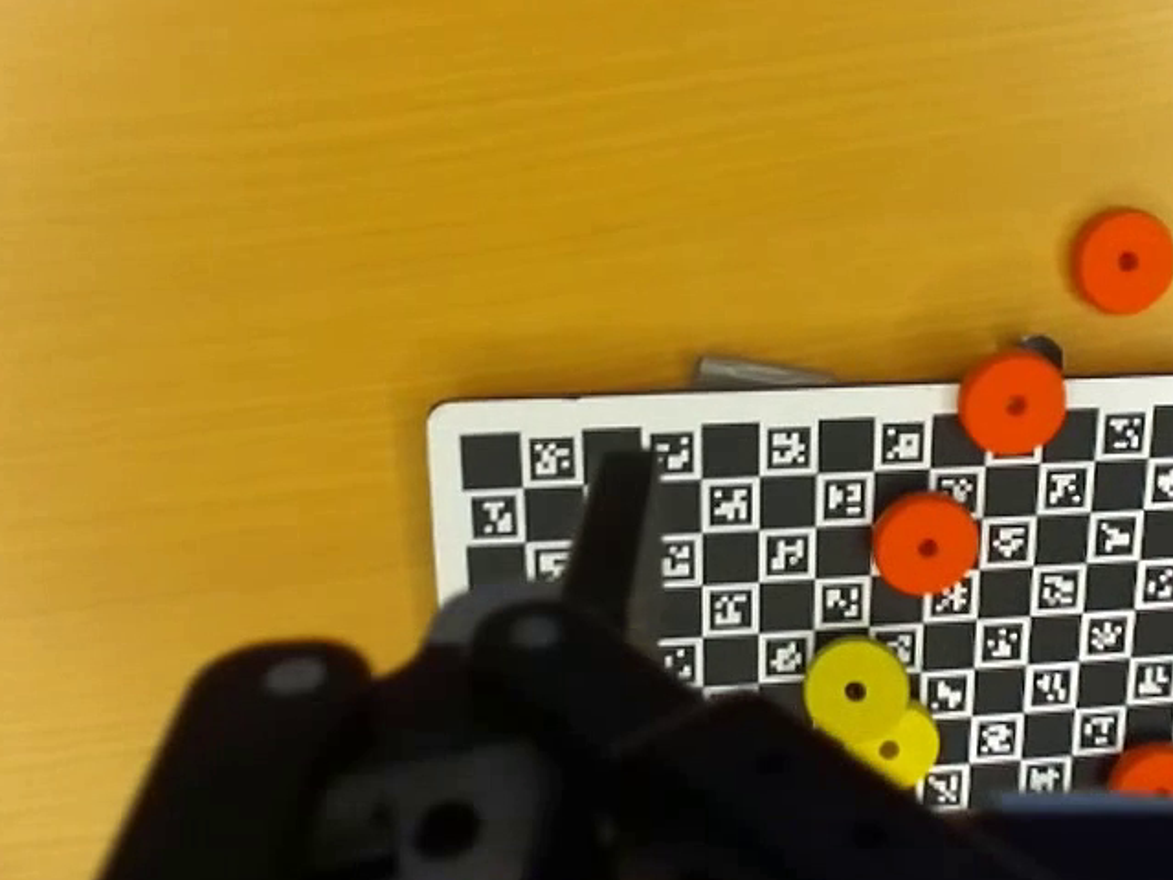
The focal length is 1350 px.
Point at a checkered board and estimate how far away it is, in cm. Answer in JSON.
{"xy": [1082, 656], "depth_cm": 49.6}
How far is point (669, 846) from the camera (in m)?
0.09
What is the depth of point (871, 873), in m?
0.08
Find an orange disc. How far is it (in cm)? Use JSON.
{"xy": [1122, 261], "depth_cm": 48.0}
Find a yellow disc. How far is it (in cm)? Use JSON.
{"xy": [852, 693], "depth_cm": 48.2}
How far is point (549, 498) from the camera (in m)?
0.45
